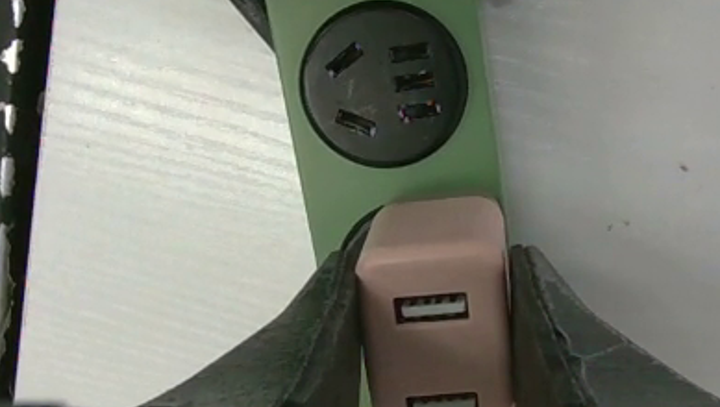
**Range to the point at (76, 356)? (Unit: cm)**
24.5 cm

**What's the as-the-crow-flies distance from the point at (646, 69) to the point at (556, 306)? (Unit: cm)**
10.9 cm

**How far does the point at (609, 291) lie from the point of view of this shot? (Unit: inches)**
8.3 in

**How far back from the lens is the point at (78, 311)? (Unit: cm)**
24.2 cm

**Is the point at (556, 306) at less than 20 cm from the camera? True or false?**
true

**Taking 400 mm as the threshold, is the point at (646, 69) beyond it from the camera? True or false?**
false

